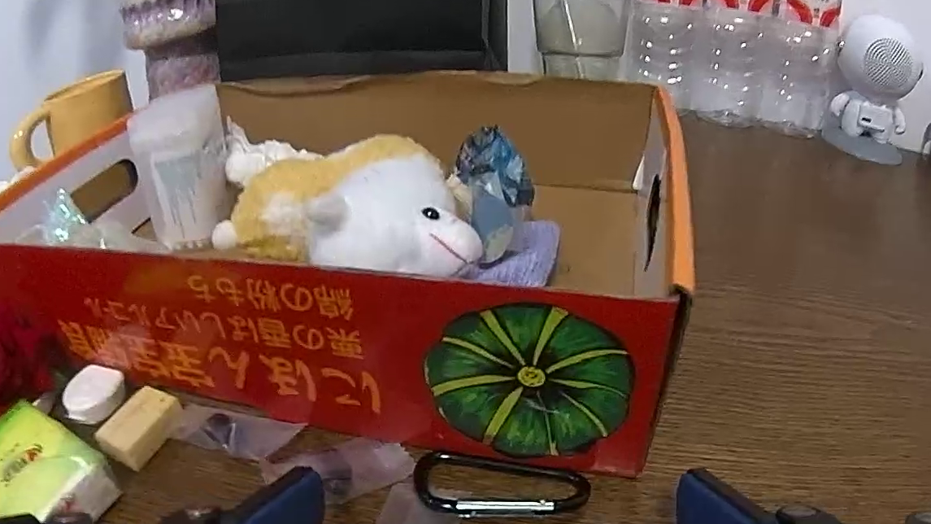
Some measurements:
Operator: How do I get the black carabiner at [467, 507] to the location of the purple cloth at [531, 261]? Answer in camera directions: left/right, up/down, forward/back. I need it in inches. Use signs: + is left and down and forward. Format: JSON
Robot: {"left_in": -0.9, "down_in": -3.3, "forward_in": 3.4}
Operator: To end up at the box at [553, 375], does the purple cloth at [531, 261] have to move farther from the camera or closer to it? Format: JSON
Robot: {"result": "closer"}
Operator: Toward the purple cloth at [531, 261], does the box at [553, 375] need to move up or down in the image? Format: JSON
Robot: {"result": "up"}
